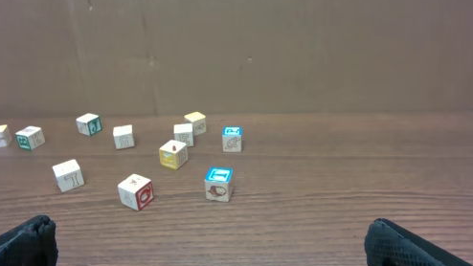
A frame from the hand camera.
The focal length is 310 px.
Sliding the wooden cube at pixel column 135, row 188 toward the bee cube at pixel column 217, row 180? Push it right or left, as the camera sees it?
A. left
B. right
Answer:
B.
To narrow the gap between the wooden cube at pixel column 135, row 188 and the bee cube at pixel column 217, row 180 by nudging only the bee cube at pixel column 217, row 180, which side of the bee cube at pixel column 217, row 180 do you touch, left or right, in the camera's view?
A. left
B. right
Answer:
B.
